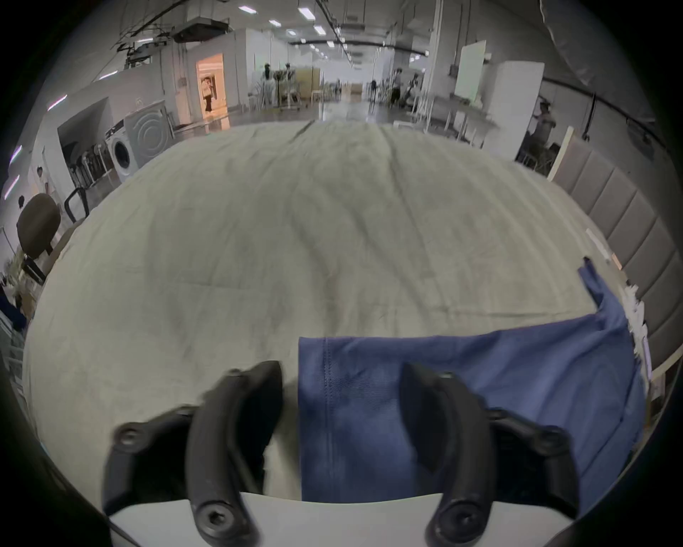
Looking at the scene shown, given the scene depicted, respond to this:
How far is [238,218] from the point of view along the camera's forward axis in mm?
193

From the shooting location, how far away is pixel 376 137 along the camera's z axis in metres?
0.43

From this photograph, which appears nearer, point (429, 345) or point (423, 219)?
point (429, 345)

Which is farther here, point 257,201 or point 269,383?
point 257,201

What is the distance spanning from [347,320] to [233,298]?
3.32 inches

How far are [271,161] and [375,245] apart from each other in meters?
0.25

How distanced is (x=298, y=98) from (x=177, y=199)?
5.95 meters

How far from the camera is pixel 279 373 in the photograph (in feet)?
0.34

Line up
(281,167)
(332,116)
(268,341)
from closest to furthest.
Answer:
1. (268,341)
2. (281,167)
3. (332,116)

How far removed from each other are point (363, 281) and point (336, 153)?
0.930 feet

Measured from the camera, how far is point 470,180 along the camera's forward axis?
31.6cm

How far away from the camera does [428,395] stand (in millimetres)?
73

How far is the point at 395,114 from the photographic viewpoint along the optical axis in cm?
378.7

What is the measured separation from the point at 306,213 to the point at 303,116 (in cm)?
418.5

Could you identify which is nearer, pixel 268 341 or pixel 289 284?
pixel 268 341

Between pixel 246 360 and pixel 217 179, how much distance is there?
0.29 metres

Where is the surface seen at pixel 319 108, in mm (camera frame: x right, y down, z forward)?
(-525, -3858, 3682)

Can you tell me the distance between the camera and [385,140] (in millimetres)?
413

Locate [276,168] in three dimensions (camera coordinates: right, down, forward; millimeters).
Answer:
(-100, -162, 274)

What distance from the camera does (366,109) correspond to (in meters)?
3.82

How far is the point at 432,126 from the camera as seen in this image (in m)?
3.29

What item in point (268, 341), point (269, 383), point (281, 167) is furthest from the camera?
point (281, 167)

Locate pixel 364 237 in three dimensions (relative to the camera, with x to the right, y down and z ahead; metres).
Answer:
(0.021, -0.034, 0.182)
